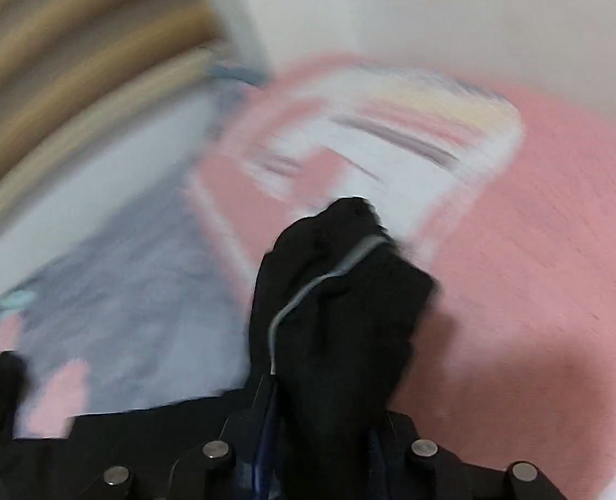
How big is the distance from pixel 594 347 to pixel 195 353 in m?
0.370

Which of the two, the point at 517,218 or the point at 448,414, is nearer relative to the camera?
the point at 448,414

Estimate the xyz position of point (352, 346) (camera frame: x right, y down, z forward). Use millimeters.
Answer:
(14, 30, 101)

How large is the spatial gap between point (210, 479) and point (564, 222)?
0.710 feet

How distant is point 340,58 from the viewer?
503 millimetres

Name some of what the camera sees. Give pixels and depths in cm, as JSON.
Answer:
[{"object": "pink pillow", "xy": [567, 292], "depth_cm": 14.1}]

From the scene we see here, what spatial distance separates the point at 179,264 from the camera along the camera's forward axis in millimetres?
511

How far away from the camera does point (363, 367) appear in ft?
0.316

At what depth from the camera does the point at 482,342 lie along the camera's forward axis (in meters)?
0.151

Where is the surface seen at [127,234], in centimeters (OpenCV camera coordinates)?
(-38.1, -4.4, 64.4)

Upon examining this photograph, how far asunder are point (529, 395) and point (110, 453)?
12.88 inches

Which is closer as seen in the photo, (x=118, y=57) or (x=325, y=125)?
(x=325, y=125)

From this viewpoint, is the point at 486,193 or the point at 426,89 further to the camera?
the point at 426,89

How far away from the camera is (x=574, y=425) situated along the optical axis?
10.4cm

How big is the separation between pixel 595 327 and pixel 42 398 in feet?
2.228

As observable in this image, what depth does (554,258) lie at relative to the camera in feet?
0.505

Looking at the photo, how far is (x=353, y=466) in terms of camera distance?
8.7cm

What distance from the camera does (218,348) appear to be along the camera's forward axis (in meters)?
0.348
